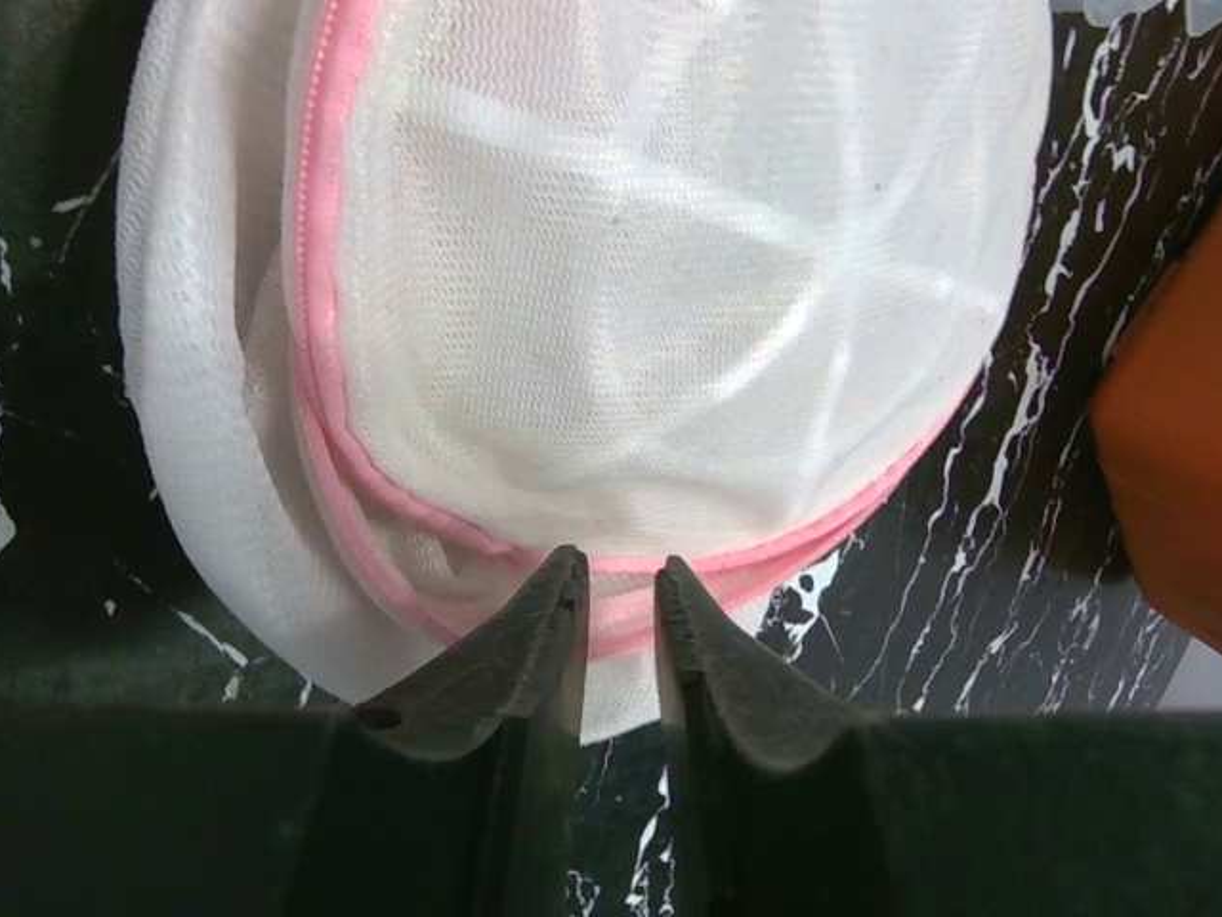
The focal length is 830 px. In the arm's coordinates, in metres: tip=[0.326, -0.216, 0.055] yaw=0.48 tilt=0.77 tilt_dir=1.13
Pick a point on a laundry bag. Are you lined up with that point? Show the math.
Laundry bag: pixel (569, 256)
Going straight down, the gripper lands at: (602, 554)
Offset right in the image ≈ -0.016 m
Offset up in the image ≈ 0.059 m
Image right, in the arm's axes = (cos(yaw), sin(yaw)) = (cos(0.48), sin(0.48)) = (0.887, 0.462)
Image up, in the arm's axes = (-sin(yaw), cos(yaw)) = (-0.462, 0.887)
Move = offset right × image right + offset up × image up = -0.016 × (0.887, 0.462) + 0.059 × (-0.462, 0.887) = (-0.041, 0.045) m
New position = tip + move = (0.326, -0.216) + (-0.041, 0.045) = (0.285, -0.171) m
Distance to move = √((-0.041)² + 0.045²) = 0.061 m
Lined up (within 0.02 m)? 0.061 ≥ 0.02, so no
